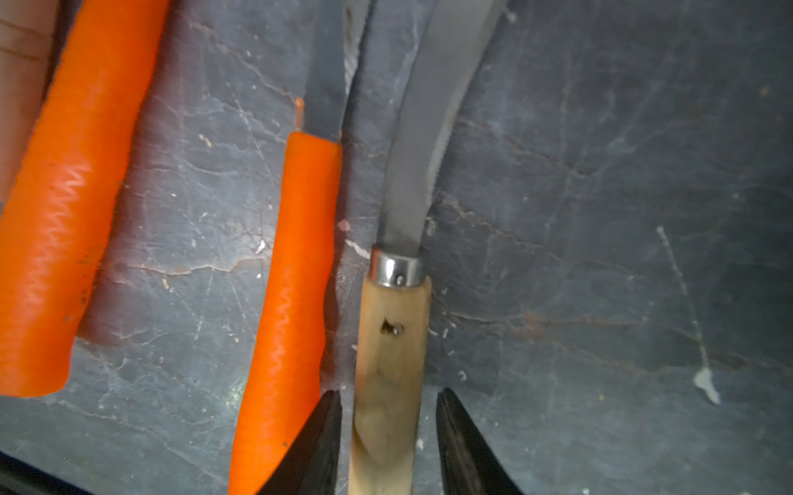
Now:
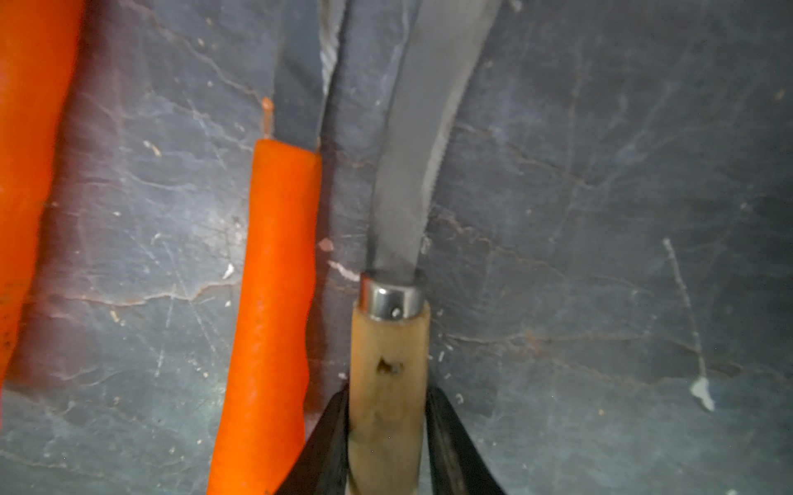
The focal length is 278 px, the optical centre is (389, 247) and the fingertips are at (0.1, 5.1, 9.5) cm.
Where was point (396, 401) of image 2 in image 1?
[396, 361]
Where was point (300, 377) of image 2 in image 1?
[318, 341]
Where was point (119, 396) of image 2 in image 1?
[164, 356]
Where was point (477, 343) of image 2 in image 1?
[479, 322]
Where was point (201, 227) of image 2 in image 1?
[240, 208]
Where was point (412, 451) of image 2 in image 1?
[409, 411]
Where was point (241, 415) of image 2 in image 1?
[266, 370]
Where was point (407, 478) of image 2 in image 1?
[404, 437]
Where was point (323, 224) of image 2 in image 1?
[342, 206]
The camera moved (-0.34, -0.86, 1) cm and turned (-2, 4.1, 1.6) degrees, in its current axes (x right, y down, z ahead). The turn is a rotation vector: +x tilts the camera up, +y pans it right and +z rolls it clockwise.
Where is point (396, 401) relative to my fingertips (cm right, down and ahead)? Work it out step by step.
Same point in image 1: (396, 361)
Lens distortion: small
Without the rotation = (396, 361) rotated by (2, -4.1, -1.6) degrees = (379, 350)
Shift in y = 350 - 401 = -51 px
Pixels from centre = 350 - 247 = 103 px
Depth = (focal length · move down - pixels from centre · move ahead) / shift = (278 · (-0.86) - 103 · 1) / (-51) = (-239.08 - 103) / (-51) = -342.08 / (-51) = 6.7 cm
Right of the camera ≈ 0.2 cm
Down from the camera ≈ 3.5 cm
From the fingertips = (right, down, depth) - fingertips = (0.2, 3.5, 6.7) - (0.1, 5.1, 9.5) = (0.1, -1.6, -2.8) cm
Would closing now pinch that exact spot? no
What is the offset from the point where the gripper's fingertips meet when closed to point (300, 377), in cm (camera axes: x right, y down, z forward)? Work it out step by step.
Same point in image 1: (318, 341)
Lens distortion: small
Without the rotation = (318, 341) rotated by (2, -4.1, -1.6) degrees = (300, 334)
Shift in y = 334 - 377 = -43 px
Pixels from centre = 334 - 247 = 87 px
Depth = (focal length · move down - pixels from centre · move ahead) / shift = (278 · (-0.86) - 87 · 1) / (-43) = (-239.08 - 87) / (-43) = -326.08 / (-43) = 7.6 cm
Right of the camera ≈ -2.4 cm
Down from the camera ≈ 3.3 cm
From the fingertips = (right, down, depth) - fingertips = (-2.4, 3.3, 7.6) - (0.1, 5.1, 9.5) = (-2.5, -1.8, -1.9) cm
Would closing now pinch that exact spot? no
